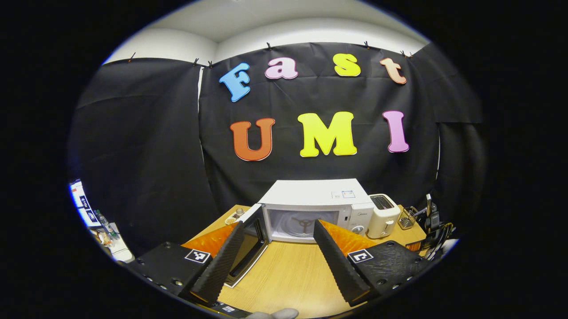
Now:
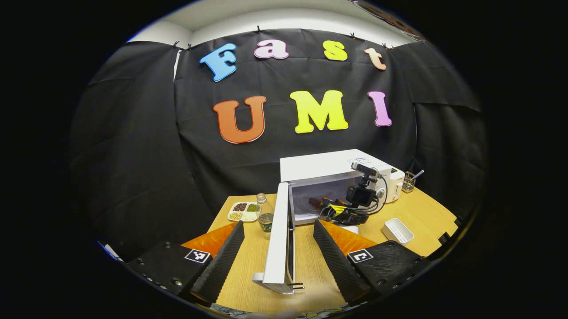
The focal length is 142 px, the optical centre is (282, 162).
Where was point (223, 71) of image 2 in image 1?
[239, 92]
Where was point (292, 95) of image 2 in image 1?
[299, 117]
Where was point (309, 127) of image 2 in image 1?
[315, 152]
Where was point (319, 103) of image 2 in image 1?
[327, 126]
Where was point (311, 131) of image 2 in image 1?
[316, 155]
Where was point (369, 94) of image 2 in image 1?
[384, 114]
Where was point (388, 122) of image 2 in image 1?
[405, 147]
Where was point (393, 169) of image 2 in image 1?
[387, 205]
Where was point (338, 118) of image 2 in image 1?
[346, 142]
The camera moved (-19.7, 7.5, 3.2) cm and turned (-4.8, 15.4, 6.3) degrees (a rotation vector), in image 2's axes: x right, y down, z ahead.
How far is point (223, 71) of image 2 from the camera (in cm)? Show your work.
In image 1: (239, 92)
Lens distortion: too large to triangulate
Depth by eye ~ 63.1 cm
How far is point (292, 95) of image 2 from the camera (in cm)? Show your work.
In image 1: (299, 117)
Lens distortion: too large to triangulate
Depth by eye ~ 72.5 cm
